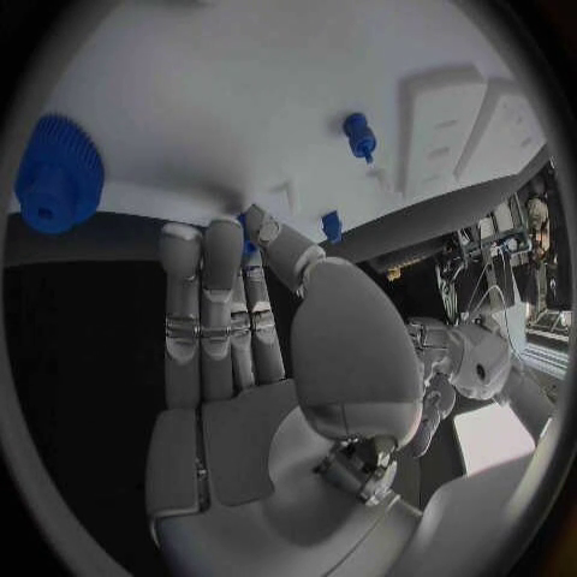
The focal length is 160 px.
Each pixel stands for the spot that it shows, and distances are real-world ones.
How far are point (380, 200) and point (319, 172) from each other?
91 millimetres

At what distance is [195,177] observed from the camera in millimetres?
78

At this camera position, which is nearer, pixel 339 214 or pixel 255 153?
pixel 255 153

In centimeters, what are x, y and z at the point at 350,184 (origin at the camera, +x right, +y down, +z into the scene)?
(5.4, -6.8, 11.7)

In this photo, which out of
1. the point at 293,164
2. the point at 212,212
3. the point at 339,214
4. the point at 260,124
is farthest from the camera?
the point at 339,214

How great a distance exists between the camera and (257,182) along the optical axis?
0.323 feet

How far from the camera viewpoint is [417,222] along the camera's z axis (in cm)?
24.9

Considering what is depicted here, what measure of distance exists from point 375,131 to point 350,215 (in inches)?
4.39

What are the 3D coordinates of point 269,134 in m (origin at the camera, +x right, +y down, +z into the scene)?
(-0.007, -0.061, 0.066)

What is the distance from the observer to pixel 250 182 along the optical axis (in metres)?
0.097

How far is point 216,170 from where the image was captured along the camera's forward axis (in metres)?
0.079

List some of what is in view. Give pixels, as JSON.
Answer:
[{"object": "blue gear", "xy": [58, 171]}]

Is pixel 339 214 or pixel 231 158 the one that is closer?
pixel 231 158

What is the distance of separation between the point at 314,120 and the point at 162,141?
72 millimetres

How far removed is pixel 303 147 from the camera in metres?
0.078

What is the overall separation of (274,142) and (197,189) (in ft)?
0.176

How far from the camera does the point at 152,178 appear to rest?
0.065 m

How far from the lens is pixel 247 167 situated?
0.084m
